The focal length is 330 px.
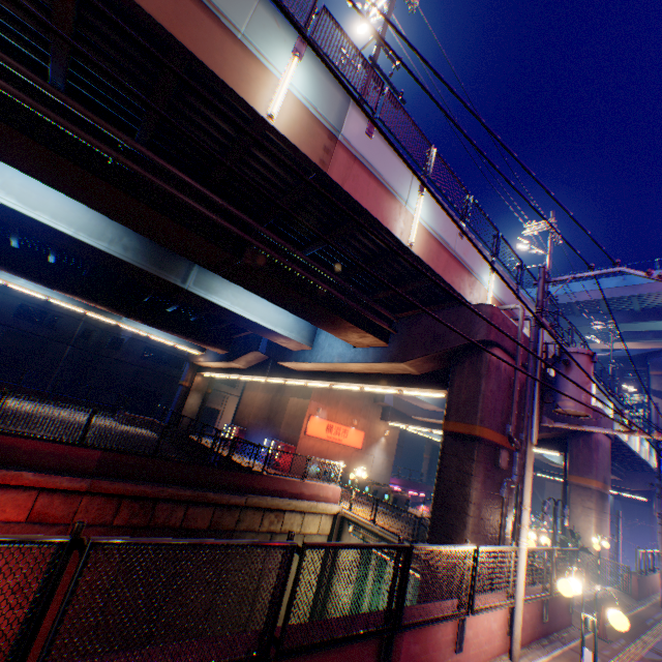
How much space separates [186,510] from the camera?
13.2m

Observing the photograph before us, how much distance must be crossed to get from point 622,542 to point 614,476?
1975 inches

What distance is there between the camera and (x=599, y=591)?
1477 cm

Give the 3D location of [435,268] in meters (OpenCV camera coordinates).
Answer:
(3.41, -2.04, 10.77)

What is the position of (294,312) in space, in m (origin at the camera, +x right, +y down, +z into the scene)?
(-1.50, -0.74, 13.48)

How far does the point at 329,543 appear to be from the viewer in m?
4.26

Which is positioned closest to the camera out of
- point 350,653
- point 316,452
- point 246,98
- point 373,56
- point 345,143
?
point 350,653

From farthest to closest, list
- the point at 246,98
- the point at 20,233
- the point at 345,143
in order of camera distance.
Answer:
1. the point at 20,233
2. the point at 345,143
3. the point at 246,98

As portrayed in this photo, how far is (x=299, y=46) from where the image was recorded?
7.58m

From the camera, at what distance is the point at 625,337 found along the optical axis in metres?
39.8

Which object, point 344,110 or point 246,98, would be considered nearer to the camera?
point 246,98

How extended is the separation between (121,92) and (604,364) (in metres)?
60.7

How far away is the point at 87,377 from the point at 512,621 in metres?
46.3

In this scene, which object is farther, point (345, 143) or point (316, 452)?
point (316, 452)

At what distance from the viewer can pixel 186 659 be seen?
346cm

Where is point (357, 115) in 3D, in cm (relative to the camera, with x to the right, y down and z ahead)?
(70, -570, 874)

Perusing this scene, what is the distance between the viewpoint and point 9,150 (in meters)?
7.77

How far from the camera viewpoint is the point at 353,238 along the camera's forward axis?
10.6 metres

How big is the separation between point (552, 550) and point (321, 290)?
410 inches

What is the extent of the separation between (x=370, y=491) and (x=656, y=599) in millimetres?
15669

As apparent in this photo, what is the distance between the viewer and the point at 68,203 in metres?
11.8

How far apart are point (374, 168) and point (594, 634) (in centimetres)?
1105

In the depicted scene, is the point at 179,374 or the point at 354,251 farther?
the point at 179,374
